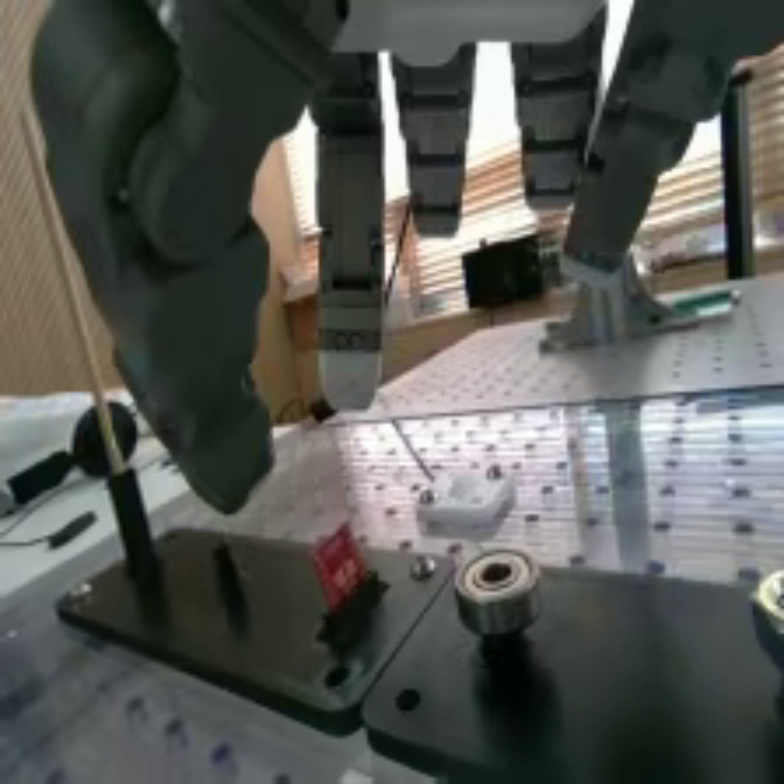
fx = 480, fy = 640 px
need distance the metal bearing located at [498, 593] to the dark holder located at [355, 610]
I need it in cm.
I get 5.8 centimeters.

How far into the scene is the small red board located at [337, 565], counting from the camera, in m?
Its depth is about 0.167 meters.

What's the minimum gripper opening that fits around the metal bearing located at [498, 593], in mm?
That'd be about 20 millimeters.

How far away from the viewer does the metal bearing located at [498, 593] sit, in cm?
About 12.5 centimeters.

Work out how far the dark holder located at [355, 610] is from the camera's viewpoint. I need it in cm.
16.3 centimeters or so.

